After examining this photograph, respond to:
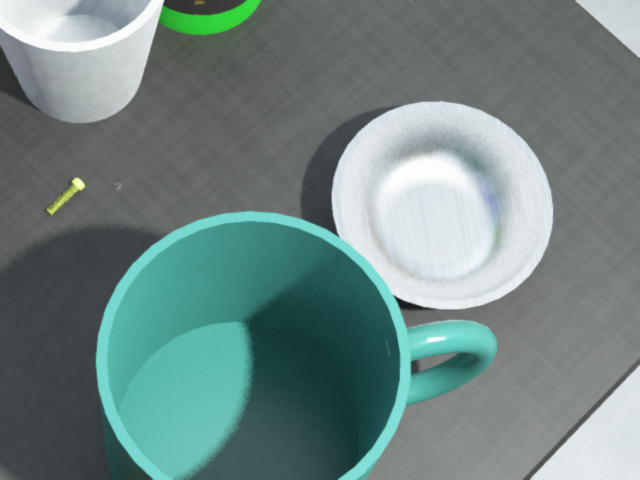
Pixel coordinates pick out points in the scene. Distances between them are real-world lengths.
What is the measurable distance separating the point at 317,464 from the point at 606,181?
0.158 m

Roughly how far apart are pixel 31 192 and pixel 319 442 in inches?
5.47

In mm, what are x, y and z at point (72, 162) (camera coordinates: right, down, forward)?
(-91, -28, 566)

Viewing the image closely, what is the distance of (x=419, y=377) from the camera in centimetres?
51.8

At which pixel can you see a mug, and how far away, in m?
[264,356], 0.543 m

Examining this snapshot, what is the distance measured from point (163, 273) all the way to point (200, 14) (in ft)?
0.467

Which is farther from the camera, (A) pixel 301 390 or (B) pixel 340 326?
(A) pixel 301 390

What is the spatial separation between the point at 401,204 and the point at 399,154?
19 mm

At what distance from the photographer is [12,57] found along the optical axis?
1.725ft

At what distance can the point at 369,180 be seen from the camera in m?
0.565

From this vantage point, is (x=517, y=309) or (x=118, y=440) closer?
(x=118, y=440)

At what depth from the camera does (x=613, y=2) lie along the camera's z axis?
5.446 ft

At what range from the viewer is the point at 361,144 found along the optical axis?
21.82 inches

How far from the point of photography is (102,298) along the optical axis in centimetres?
54.9

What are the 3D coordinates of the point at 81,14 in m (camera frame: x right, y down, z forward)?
(-0.090, -0.085, 0.583)

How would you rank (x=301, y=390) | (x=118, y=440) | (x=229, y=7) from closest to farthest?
(x=118, y=440)
(x=301, y=390)
(x=229, y=7)

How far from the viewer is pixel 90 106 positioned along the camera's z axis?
1.820ft

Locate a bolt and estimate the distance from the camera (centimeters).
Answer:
[66, 195], 55.8 centimeters

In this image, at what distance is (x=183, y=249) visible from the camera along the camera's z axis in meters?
0.460
